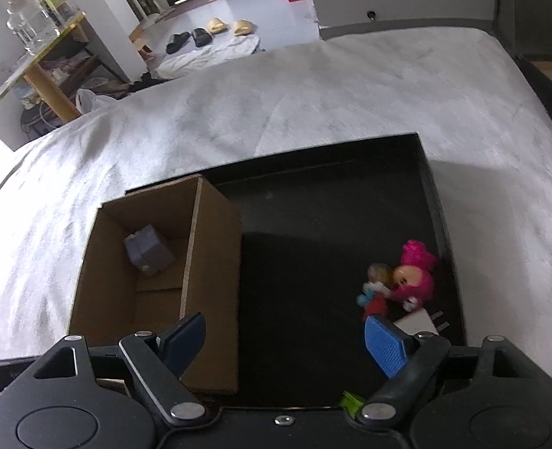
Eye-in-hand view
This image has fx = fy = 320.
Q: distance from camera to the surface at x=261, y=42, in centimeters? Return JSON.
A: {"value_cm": 155.0}
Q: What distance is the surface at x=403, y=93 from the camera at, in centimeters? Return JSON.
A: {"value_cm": 42.3}
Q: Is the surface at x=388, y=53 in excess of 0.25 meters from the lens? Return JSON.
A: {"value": true}
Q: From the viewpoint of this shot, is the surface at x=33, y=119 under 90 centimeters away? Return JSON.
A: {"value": false}
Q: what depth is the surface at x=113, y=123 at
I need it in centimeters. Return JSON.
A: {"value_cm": 67.1}
